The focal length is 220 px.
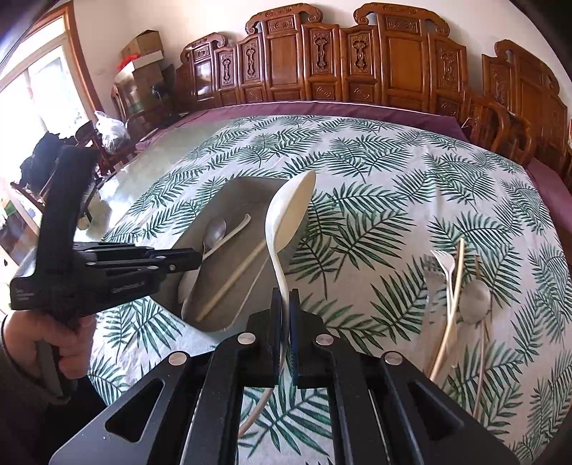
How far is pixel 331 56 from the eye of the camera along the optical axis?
0.875 metres

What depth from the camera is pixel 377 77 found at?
0.842 metres

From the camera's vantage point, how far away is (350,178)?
0.350m

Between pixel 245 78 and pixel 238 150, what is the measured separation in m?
1.125

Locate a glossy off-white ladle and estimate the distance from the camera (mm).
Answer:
(289, 211), 136 mm

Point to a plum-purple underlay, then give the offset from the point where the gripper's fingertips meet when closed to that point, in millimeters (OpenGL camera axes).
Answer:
(321,108), offset (182, 691, -806)

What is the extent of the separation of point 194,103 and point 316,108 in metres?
1.163

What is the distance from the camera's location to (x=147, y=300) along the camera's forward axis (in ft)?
0.845

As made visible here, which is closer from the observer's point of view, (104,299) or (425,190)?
(104,299)

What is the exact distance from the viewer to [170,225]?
354 millimetres

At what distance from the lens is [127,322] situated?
237 mm

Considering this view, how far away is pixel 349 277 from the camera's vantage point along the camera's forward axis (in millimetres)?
236

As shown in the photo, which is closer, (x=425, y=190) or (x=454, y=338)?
(x=454, y=338)

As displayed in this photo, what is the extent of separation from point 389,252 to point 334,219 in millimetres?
89

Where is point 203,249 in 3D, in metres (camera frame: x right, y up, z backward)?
(-0.110, -0.011, -0.285)

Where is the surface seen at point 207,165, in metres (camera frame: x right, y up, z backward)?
(-0.183, 0.178, -0.475)

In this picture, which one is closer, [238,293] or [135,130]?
[238,293]

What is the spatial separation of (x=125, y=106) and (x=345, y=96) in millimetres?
1732

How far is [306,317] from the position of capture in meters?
0.093
